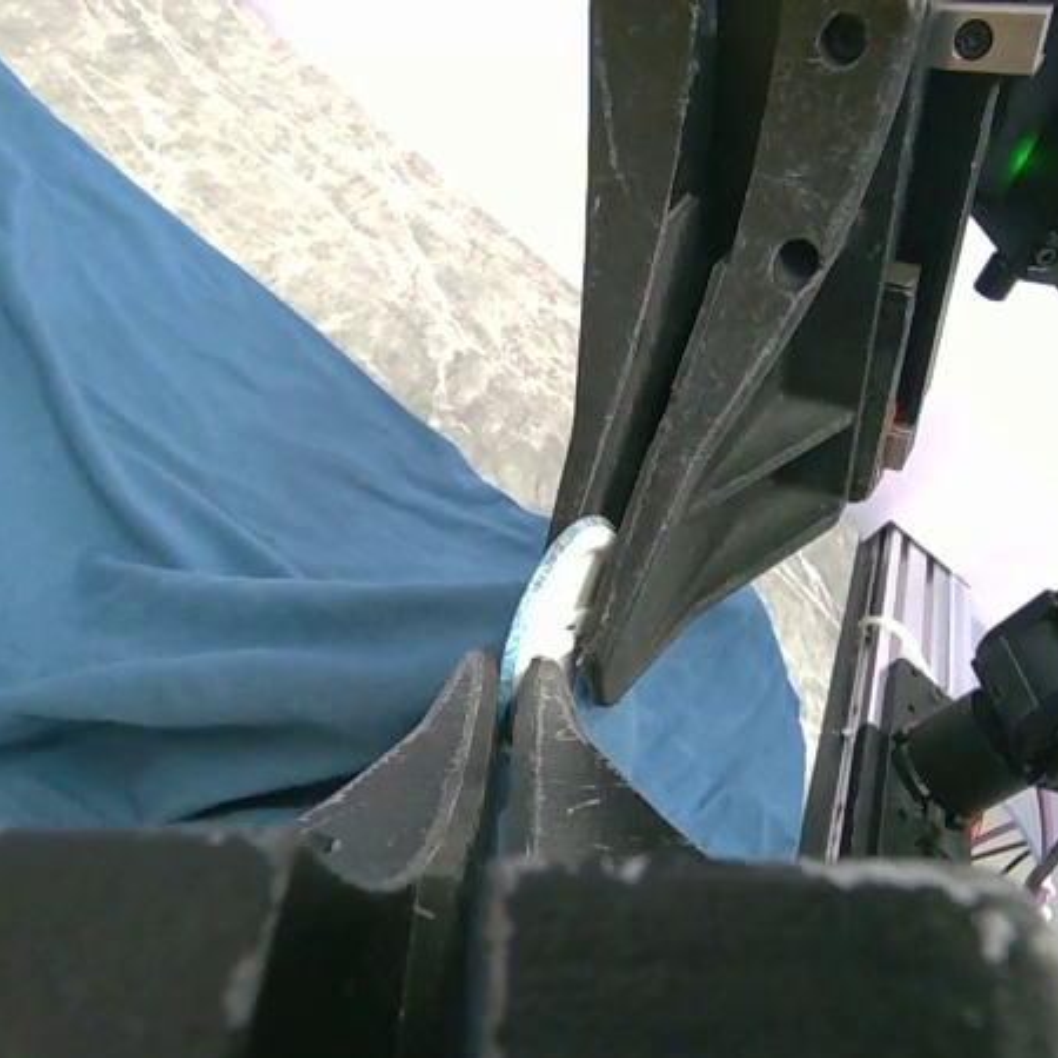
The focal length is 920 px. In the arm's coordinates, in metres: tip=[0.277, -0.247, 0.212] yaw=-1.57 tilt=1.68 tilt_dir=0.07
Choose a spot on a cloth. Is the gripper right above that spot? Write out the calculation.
Cloth: at (146, 570)
Going straight down, the gripper lands at: (191, 1050)
Error right in the image ≈ -0.068 m
Error up in the image ≈ 0.160 m
Image right, in the arm's axes = (cos(yaw), sin(yaw)) = (cos(-1.57), sin(-1.57)) = (0.001, -1.000)
Image up, in the arm's axes = (-sin(yaw), cos(yaw)) = (1.000, 0.001)
Move = error right * image right + error up * image up = -0.068 * (0.001, -1.000) + 0.160 * (1.000, 0.001) = (0.160, 0.068) m
New position = tip + move = (0.277, -0.247) + (0.160, 0.068) = (0.437, -0.179) m
Length of the move = sqrt(0.160^2 + 0.068^2) = 0.174 m
Lined up (within 0.02 m)? 0.174 >= 0.02, so no
